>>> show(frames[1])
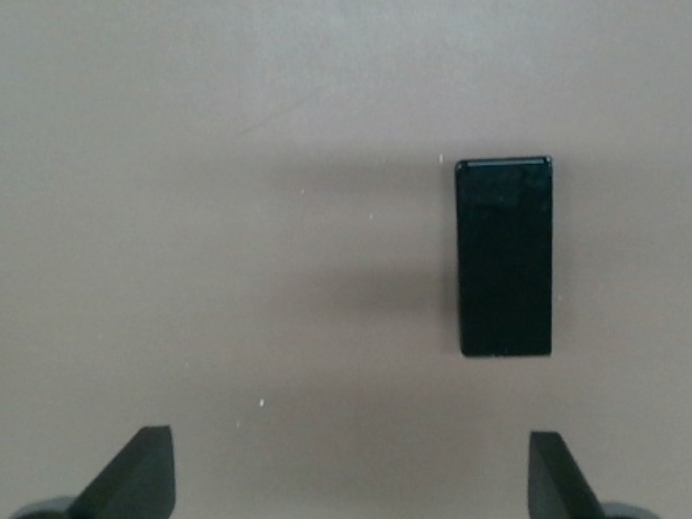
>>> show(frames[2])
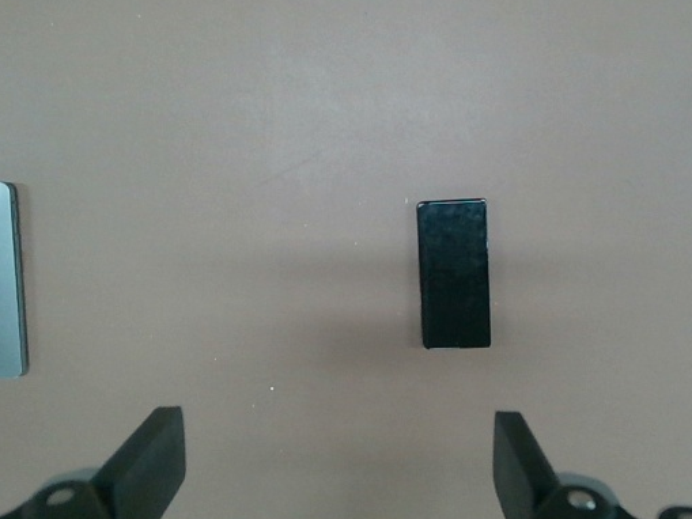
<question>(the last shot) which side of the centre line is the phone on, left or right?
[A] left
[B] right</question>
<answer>B</answer>
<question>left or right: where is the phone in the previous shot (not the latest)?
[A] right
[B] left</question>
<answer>A</answer>
